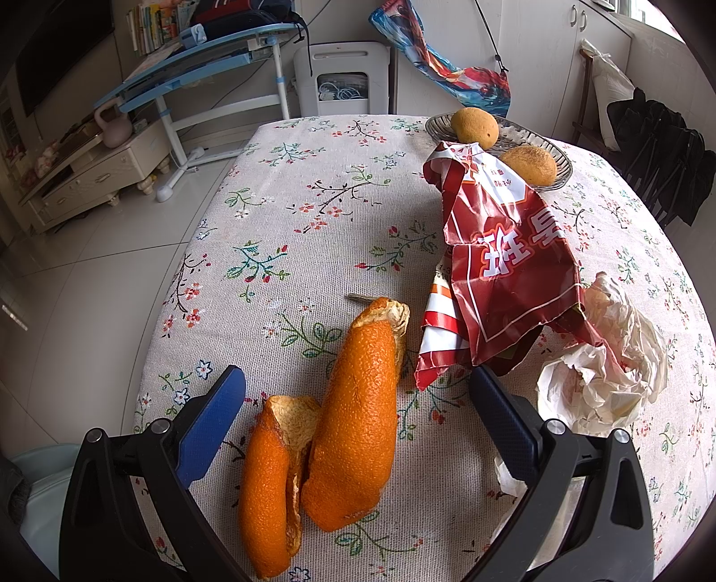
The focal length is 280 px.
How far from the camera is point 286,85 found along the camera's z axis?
2.892 ft

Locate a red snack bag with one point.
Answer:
[506, 264]

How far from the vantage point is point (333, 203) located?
176 millimetres

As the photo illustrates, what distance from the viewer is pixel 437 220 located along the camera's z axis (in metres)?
0.166

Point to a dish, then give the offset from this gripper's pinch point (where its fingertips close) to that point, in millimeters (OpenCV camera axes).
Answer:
(560, 156), offset (211, -173, 71)

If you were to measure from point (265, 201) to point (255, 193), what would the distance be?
1.5 centimetres

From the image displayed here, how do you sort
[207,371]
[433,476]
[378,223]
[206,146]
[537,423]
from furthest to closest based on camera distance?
[206,146] → [378,223] → [207,371] → [433,476] → [537,423]

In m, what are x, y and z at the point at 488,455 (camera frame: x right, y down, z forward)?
(0.055, 0.068, 0.090)

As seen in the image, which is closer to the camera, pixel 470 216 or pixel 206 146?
pixel 470 216

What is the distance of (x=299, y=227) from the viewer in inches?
6.45

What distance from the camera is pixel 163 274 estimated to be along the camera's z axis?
2.398 ft

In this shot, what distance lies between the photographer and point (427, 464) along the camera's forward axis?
90 mm

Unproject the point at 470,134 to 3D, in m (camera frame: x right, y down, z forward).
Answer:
(0.104, -0.141, 0.204)

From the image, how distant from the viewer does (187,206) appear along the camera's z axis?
92.7cm

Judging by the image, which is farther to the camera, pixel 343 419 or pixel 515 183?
pixel 515 183

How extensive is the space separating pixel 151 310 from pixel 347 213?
78.2 centimetres

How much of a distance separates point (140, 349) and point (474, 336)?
0.817 metres

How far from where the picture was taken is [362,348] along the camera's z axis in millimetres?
96

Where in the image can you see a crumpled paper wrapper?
[609,363]

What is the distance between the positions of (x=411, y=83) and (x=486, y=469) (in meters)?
1.173
